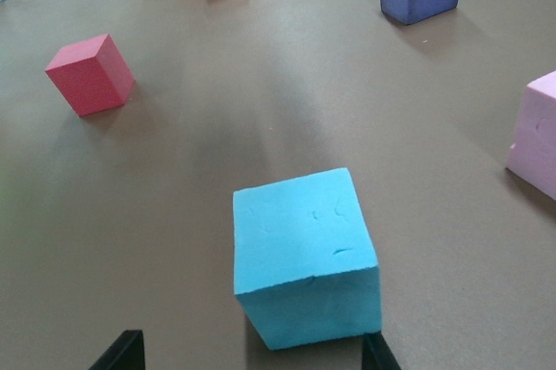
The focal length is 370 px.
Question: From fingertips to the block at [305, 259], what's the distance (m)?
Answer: approx 0.043m

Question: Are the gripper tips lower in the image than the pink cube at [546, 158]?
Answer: Yes.

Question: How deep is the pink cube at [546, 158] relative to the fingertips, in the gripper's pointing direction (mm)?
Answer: Roughly 51mm.

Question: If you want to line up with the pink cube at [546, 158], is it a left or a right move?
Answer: The answer is right.

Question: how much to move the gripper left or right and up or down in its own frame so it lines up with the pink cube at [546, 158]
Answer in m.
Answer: It's 0.160m to the right and 0.081m up in the gripper's frame.

